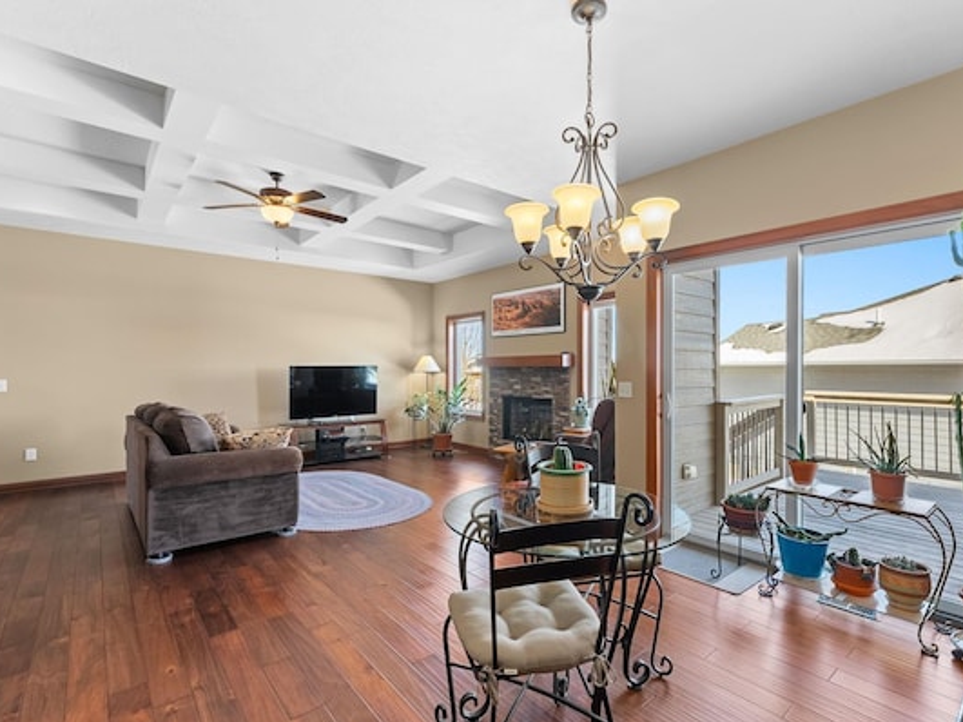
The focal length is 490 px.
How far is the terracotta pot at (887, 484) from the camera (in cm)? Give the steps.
Edge pixels: (870, 485), (906, 485)
Actual span ≈ 17.9 cm
Apparent span = 906 - 870 = 36 px
Depth = focal length × actual span / apparent span = 490 × 17.9 / 36 = 243.6 cm
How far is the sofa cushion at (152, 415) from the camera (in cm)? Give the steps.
Edge pixels: (134, 416), (174, 407)
Actual span ≈ 33.6 cm
Apparent span = √((174 - 134)² + (416 - 407)²) = 41 px
Depth = focal length × actual span / apparent span = 490 × 33.6 / 41 = 401.6 cm
